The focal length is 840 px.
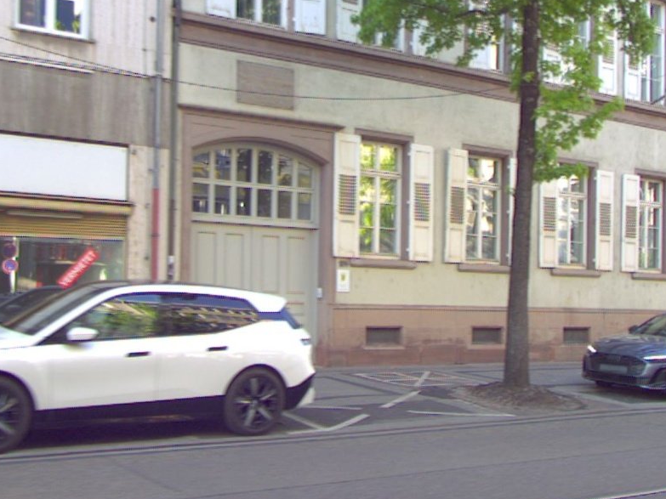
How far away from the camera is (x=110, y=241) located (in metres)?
14.6

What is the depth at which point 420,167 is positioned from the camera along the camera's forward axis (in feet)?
59.1

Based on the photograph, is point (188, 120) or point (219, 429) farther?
point (188, 120)

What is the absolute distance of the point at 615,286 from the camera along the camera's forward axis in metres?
21.6

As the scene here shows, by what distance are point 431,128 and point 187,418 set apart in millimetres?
10209

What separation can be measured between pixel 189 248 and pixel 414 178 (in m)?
5.27

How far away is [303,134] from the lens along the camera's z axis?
53.9 ft

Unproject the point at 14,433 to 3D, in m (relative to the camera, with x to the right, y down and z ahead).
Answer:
(-3.25, 1.80, 8.20)

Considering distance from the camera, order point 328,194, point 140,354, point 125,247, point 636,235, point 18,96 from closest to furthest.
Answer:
1. point 140,354
2. point 18,96
3. point 125,247
4. point 328,194
5. point 636,235

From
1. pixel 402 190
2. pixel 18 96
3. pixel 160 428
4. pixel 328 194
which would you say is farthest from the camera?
pixel 402 190

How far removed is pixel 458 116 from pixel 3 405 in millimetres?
13008

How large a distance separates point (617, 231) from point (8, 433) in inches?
673

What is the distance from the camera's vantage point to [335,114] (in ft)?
55.5

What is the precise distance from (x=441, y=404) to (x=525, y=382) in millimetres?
1826

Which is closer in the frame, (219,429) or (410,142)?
(219,429)

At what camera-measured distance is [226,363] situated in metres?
9.42

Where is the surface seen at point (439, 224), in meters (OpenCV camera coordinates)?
(2.25, -0.49, 18.34)

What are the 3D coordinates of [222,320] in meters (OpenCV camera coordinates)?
(-1.30, 0.80, 9.67)

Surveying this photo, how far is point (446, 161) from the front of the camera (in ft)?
60.4

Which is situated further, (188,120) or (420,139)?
(420,139)

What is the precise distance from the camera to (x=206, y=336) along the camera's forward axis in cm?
936

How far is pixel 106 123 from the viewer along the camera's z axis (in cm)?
1411

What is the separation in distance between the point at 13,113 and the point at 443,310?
9651 mm
